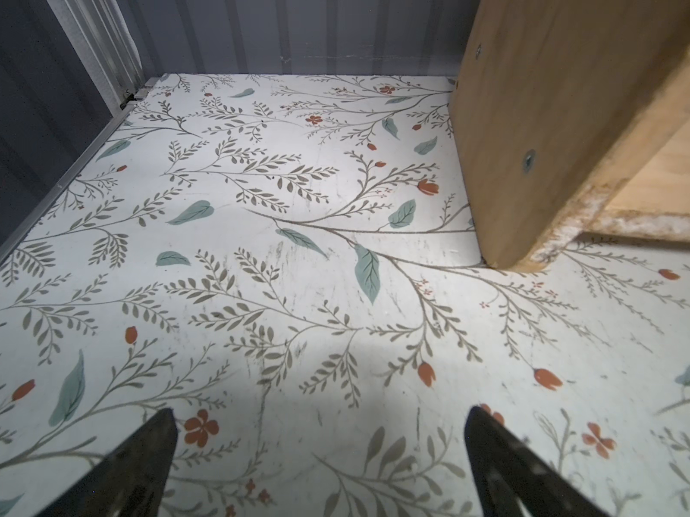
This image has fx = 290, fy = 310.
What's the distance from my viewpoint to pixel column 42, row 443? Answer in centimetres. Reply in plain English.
From the lens, pixel column 42, row 443 is about 11.7 cm away.

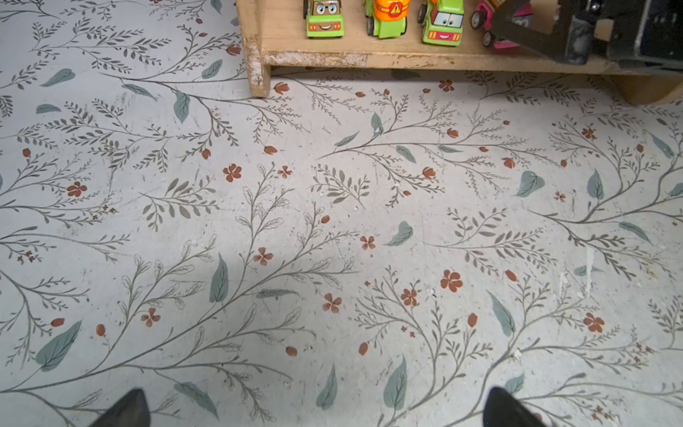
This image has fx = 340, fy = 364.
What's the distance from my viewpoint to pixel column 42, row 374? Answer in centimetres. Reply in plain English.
From the lens, pixel column 42, row 374 is about 20.4 cm away.

